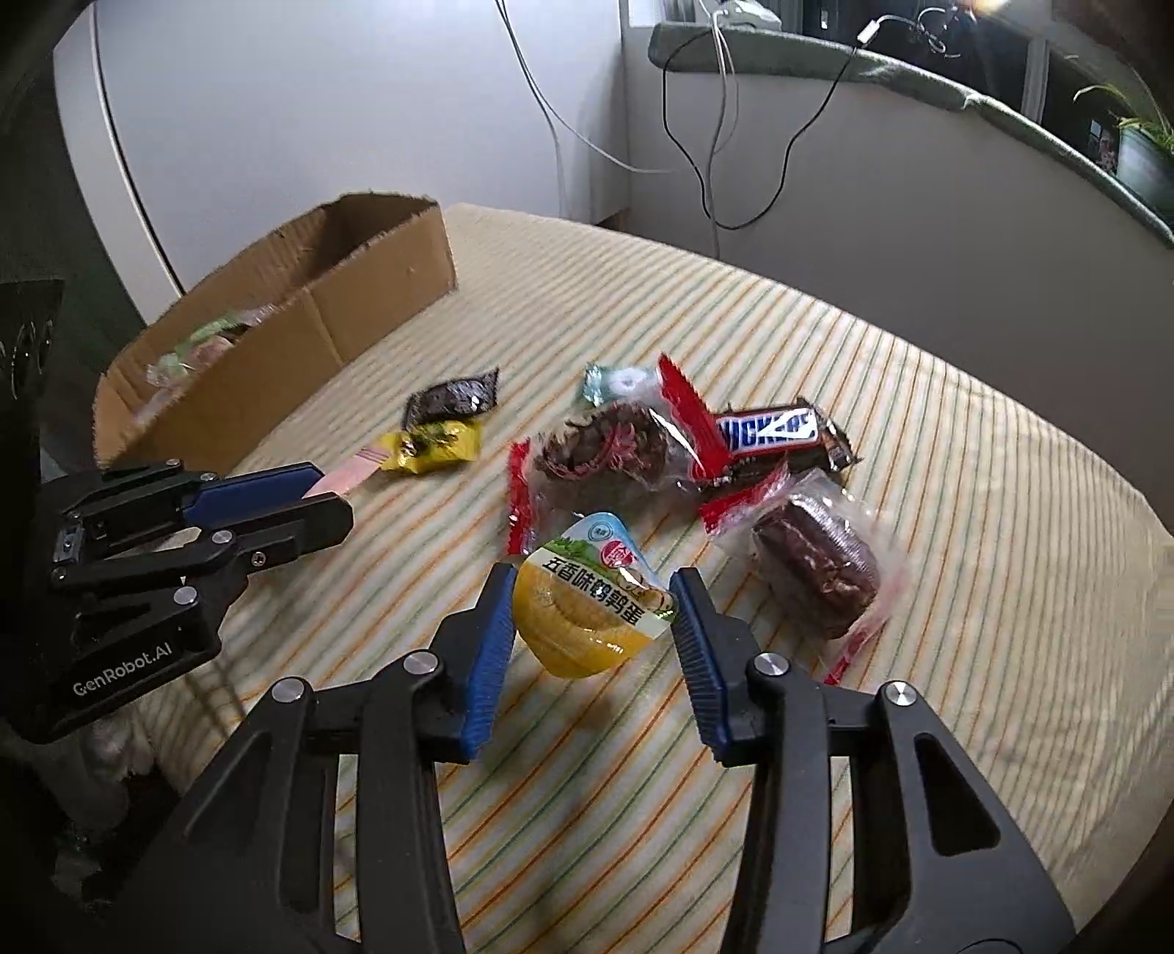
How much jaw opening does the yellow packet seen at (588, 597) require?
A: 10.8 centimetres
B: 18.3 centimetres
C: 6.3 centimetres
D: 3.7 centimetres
D
